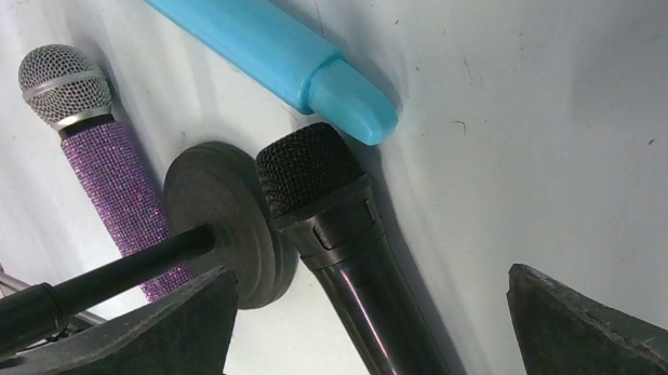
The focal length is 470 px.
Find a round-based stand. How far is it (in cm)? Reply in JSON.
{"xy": [212, 189], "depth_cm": 27.6}
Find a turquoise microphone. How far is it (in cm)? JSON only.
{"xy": [297, 65], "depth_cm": 18.9}
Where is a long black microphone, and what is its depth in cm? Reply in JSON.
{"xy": [317, 184], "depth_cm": 19.5}
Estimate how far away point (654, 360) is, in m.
0.074
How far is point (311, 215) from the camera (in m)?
0.195
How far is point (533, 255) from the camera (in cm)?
19.2
